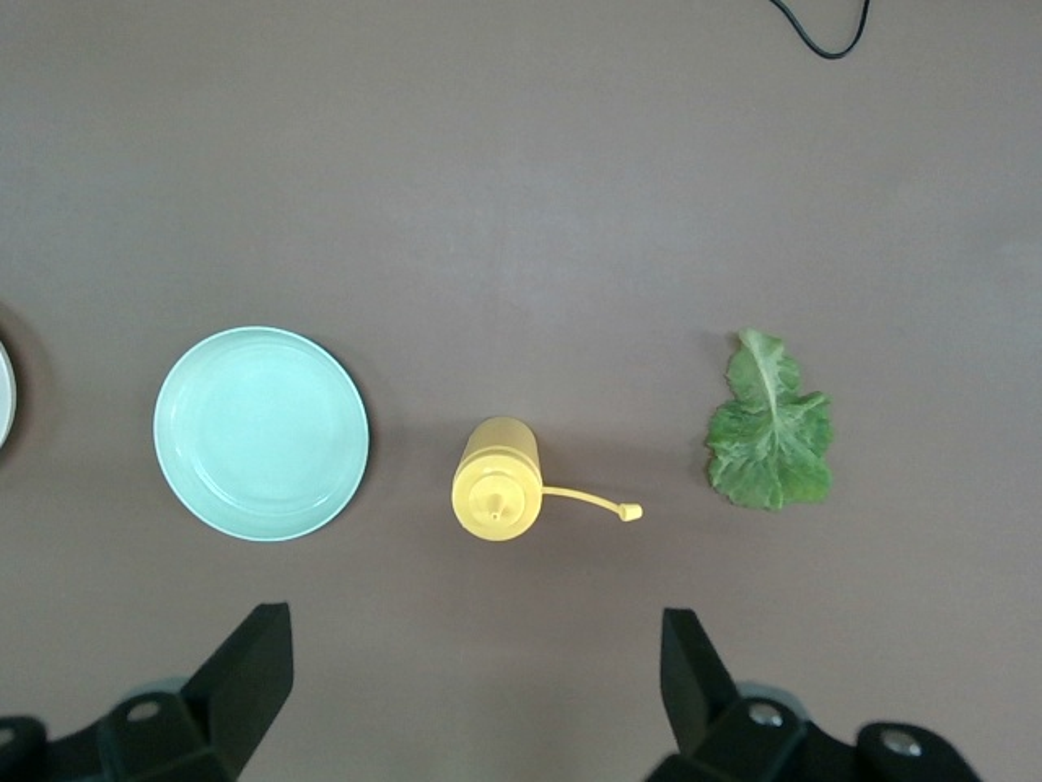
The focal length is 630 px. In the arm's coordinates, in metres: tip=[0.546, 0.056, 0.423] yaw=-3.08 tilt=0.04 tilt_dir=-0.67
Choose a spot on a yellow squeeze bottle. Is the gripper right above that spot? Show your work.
Yellow squeeze bottle: pixel (497, 484)
Going straight down, the gripper lands at: (523, 417)
Error right in the image ≈ -0.014 m
Error up in the image ≈ -0.024 m
Image right, in the arm's axes = (cos(yaw), sin(yaw)) = (cos(-3.08), sin(-3.08)) = (-0.998, -0.062)
Image up, in the arm's axes = (-sin(yaw), cos(yaw)) = (0.062, -0.998)
Move = error right × image right + error up × image up = -0.014 × (-0.998, -0.062) + (-0.024) × (0.062, -0.998) = (0.012, 0.025) m
Goal = tip + move = (0.546, 0.056) + (0.012, 0.025) = (0.558, 0.081) m
Length of the move = √(0.012² + 0.025²) = 0.028 m
Lined up (within 0.02 m)? 0.028 ≥ 0.02, so no
